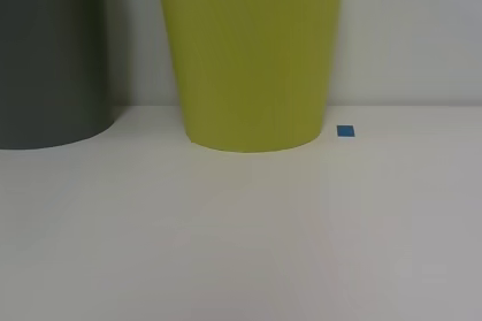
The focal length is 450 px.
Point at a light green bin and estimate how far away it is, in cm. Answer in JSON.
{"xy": [252, 9], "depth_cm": 38.9}
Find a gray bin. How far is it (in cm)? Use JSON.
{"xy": [39, 22], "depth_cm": 43.7}
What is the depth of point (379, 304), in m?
0.256
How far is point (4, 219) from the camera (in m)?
0.354
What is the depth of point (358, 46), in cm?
57.1
